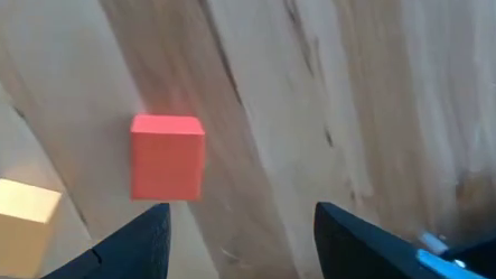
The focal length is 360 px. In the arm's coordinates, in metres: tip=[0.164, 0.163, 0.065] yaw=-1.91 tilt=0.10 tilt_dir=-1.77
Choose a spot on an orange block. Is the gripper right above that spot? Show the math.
Orange block: pixel (166, 136)
Where the gripper would land: (219, 144)
Gap right in the image ≈ -0.024 m
Gap up in the image ≈ 0.014 m
Image right, in the arm's axes = (cos(yaw), sin(yaw)) = (cos(-1.91), sin(-1.91)) = (-0.333, -0.943)
Image up, in the arm's axes = (-sin(yaw), cos(yaw)) = (0.943, -0.333)
Move = gap right × image right + gap up × image up = -0.024 × (-0.333, -0.943) + 0.014 × (0.943, -0.333) = (0.021, 0.018) m
Target = tip + move = (0.164, 0.163) + (0.021, 0.018) = (0.185, 0.181) m
Length of the move = √(0.021² + 0.018²) = 0.028 m
Lined up (within 0.02 m)? 0.028 ≥ 0.02, so no
